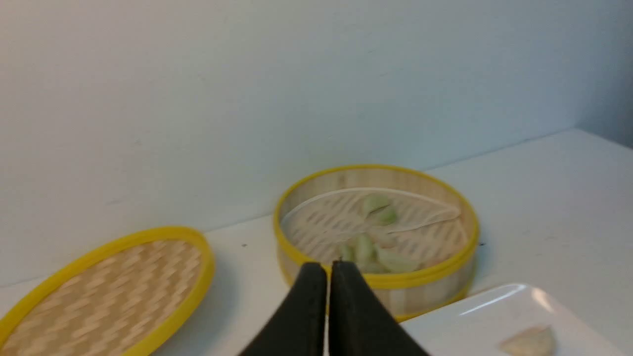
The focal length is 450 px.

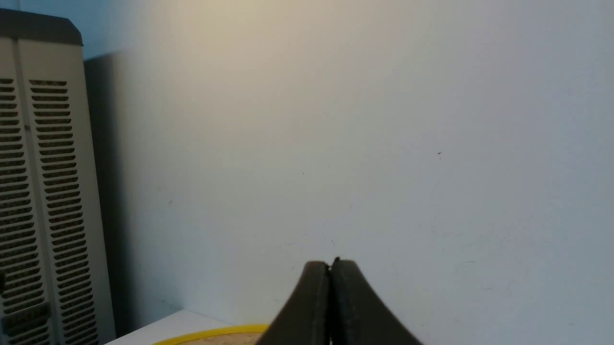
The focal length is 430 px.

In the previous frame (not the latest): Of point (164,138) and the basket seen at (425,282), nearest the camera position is the basket seen at (425,282).
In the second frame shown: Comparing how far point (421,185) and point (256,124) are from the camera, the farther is point (256,124).
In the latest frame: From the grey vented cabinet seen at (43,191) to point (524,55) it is 40.1in.
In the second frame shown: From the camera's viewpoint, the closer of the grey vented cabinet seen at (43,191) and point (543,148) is point (543,148).
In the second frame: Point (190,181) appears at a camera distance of 40.2in.
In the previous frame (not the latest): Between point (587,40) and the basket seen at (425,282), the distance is 25.2in.
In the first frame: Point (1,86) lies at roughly 18.7in from the camera.
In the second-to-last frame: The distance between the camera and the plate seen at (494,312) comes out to 19.8in.
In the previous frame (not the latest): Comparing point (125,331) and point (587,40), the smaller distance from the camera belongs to point (125,331).
